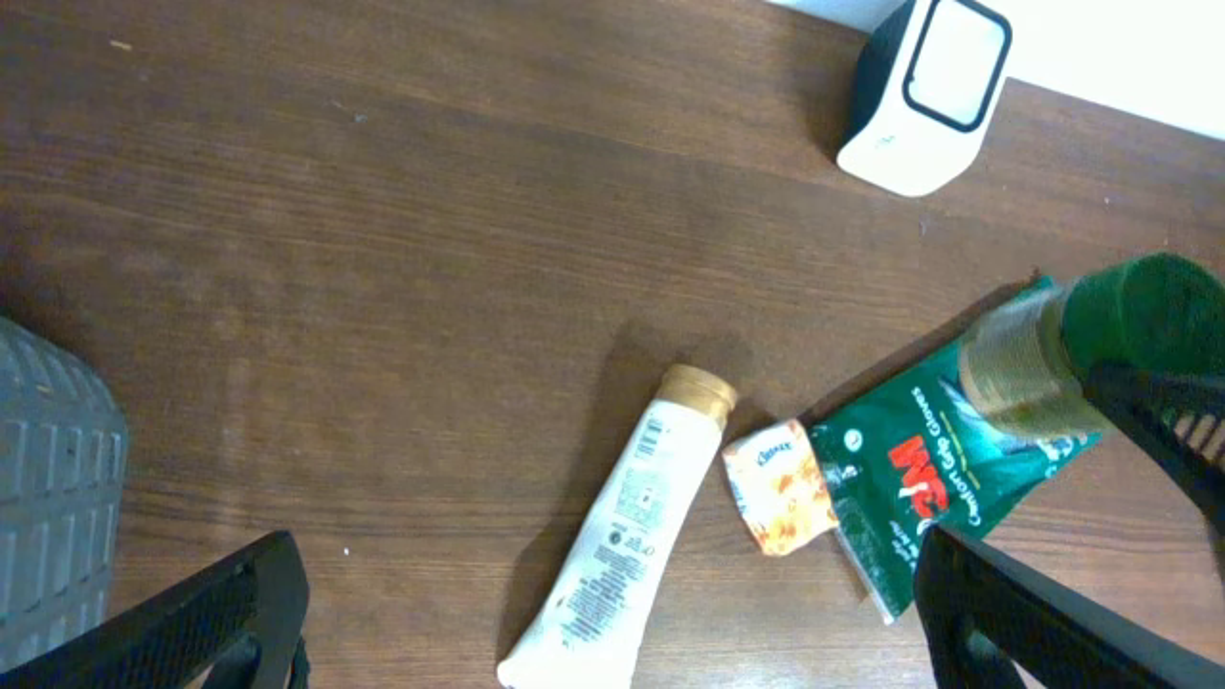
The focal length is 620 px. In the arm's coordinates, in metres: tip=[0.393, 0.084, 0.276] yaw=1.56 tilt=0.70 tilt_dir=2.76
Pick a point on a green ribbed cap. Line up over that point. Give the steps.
Green ribbed cap: pixel (1145, 307)
Going straight down, the gripper lands at: (467, 490)
Error right in the image ≈ 0.229 m
Error up in the image ≈ 0.074 m
Image right, in the arm's axes = (cos(yaw), sin(yaw)) = (cos(1.56), sin(1.56)) = (0.011, 1.000)
Image up, in the arm's axes = (-sin(yaw), cos(yaw)) = (-1.000, 0.011)
Move = error right * image right + error up * image up = 0.229 * (0.011, 1.000) + 0.074 * (-1.000, 0.011) = (-0.071, 0.230) m
Target = tip + move = (0.393, 0.084) + (-0.071, 0.230) = (0.322, 0.314) m
Length of the move = sqrt((-0.071)^2 + 0.230^2) = 0.241 m
Lined up before moving (within 0.02 m)? 0.241 >= 0.02, so no
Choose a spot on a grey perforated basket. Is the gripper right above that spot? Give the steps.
Grey perforated basket: pixel (62, 420)
Going straight down, the gripper lands at: (467, 490)
Error right in the image ≈ -0.153 m
Error up in the image ≈ 0.030 m
Image right, in the arm's axes = (cos(yaw), sin(yaw)) = (cos(1.56), sin(1.56)) = (0.011, 1.000)
Image up, in the arm's axes = (-sin(yaw), cos(yaw)) = (-1.000, 0.011)
Move = error right * image right + error up * image up = -0.153 * (0.011, 1.000) + 0.030 * (-1.000, 0.011) = (-0.032, -0.153) m
Target = tip + move = (0.393, 0.084) + (-0.032, -0.153) = (0.361, -0.069) m
Length of the move = sqrt((-0.032)^2 + (-0.153)^2) = 0.156 m
Lined up (within 0.02 m)? 0.156 >= 0.02, so no
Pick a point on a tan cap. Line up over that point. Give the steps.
Tan cap: pixel (695, 389)
Going straight down, the gripper lands at: (467, 490)
Error right in the image ≈ 0.127 m
Error up in the image ≈ 0.060 m
Image right, in the arm's axes = (cos(yaw), sin(yaw)) = (cos(1.56), sin(1.56)) = (0.011, 1.000)
Image up, in the arm's axes = (-sin(yaw), cos(yaw)) = (-1.000, 0.011)
Move = error right * image right + error up * image up = 0.127 * (0.011, 1.000) + 0.060 * (-1.000, 0.011) = (-0.059, 0.128) m
Target = tip + move = (0.393, 0.084) + (-0.059, 0.128) = (0.334, 0.212) m
Length of the move = sqrt((-0.059)^2 + 0.128^2) = 0.141 m
Lined up before moving (within 0.02 m)? 0.141 >= 0.02, so no
